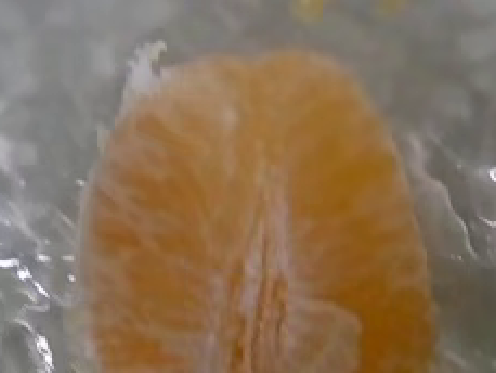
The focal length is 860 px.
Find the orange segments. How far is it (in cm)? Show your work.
Location: (256, 311)
Edge pixels: (90, 343), (432, 300)
Size in the image = √((432 − 90)² + (343 − 300)²) = 345 px
Actual size ≈ 4.0 cm
Depth = focal length × actual size / size in the image = 860 × 4.0 / 345 = 10.0 cm
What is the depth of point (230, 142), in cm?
9.5
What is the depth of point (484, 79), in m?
0.11
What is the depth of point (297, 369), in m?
0.09
